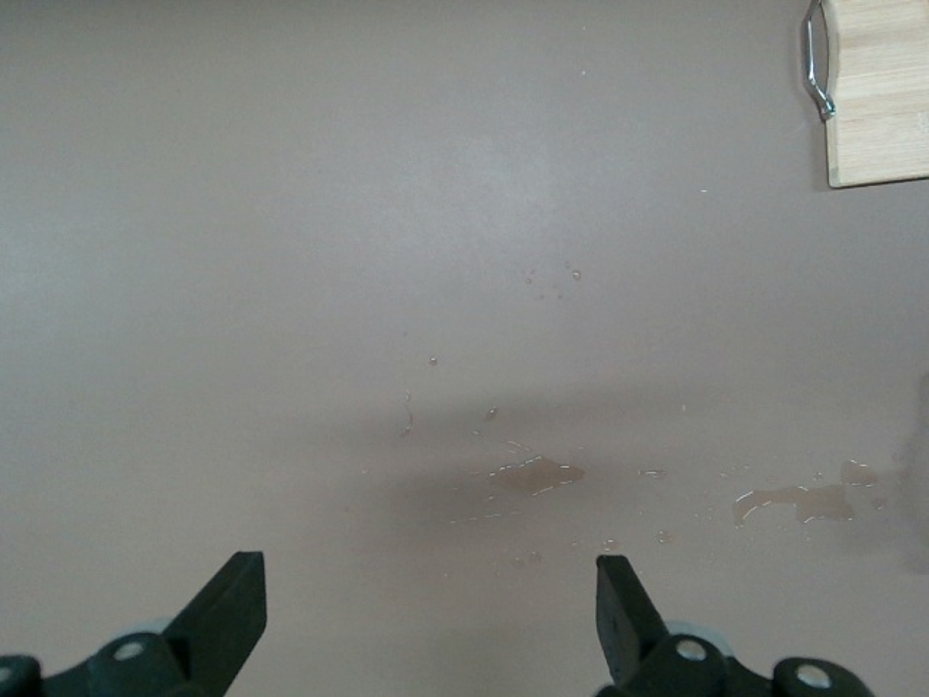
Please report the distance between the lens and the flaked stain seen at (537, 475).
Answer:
Approximately 55.0 cm
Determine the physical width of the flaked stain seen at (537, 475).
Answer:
Approximately 3.6 cm
